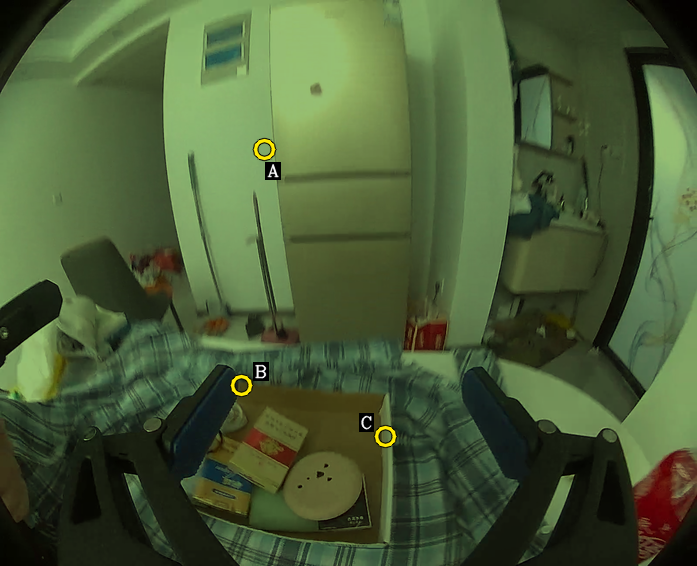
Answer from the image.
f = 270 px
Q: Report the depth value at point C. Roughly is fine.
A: I'd estimate 0.26 m.
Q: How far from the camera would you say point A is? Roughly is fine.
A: That's 1.32 m.
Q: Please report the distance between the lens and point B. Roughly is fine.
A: The camera is 0.32 m from point B.
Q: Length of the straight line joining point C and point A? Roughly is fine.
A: About 1.51 m apart.
